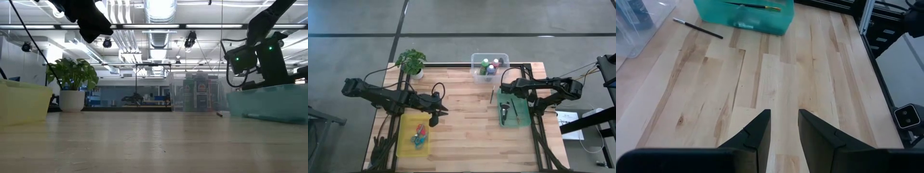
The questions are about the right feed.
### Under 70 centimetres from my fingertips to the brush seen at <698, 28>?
Yep

